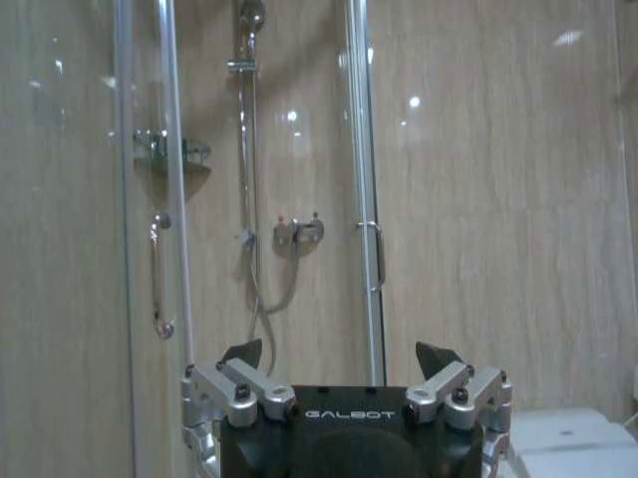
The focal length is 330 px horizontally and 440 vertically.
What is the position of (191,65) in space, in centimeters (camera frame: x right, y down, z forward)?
(-58.7, -56.8, 139.3)

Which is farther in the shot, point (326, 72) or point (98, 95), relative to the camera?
point (326, 72)

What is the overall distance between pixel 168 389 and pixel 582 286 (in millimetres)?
1733

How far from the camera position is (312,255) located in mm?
1359

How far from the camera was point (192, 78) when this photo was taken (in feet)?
4.564

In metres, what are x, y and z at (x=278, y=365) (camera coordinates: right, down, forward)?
(-0.201, 0.388, 1.329)

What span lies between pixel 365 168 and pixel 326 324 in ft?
1.884

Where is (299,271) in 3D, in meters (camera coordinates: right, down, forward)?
(-0.116, 0.097, 1.354)

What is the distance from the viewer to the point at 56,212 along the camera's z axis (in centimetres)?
64.5

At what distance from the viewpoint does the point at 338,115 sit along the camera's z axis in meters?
1.374

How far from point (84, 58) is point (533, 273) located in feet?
5.270

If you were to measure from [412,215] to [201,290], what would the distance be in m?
0.913

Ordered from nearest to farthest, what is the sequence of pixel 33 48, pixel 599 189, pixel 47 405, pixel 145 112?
pixel 47 405
pixel 33 48
pixel 145 112
pixel 599 189

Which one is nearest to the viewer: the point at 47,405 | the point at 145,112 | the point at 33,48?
the point at 47,405

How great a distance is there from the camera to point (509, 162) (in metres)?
1.383

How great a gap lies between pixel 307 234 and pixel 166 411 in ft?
2.553

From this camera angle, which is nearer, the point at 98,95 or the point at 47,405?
the point at 47,405

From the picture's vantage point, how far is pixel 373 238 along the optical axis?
962 millimetres

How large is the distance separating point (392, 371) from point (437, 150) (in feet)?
2.376

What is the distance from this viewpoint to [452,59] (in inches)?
55.11

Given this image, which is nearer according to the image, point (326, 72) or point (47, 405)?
point (47, 405)

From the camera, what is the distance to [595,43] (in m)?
1.398

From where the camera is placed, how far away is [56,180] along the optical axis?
2.142 ft
